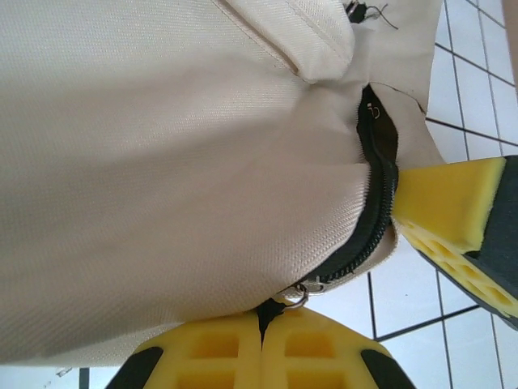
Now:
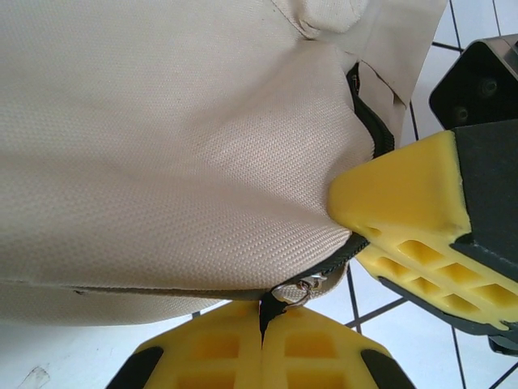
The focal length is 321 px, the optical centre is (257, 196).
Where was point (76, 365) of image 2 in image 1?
out of view
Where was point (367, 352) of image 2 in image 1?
on the gripper
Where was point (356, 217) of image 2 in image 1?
moved
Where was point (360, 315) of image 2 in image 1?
hidden
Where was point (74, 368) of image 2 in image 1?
out of view
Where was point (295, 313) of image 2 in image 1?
on the gripper
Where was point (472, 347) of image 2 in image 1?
out of view
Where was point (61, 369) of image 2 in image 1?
out of view
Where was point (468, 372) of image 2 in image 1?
out of view
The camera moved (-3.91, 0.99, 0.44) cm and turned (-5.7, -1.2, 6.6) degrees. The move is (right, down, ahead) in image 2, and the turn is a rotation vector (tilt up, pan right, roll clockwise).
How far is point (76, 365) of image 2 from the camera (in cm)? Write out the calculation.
Match in image 1: out of view, so can't triangulate
Depth: about 12.2 cm
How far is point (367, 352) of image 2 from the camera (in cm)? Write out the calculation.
Match in image 1: it moves with the camera, so can't triangulate
Depth: about 6.3 cm
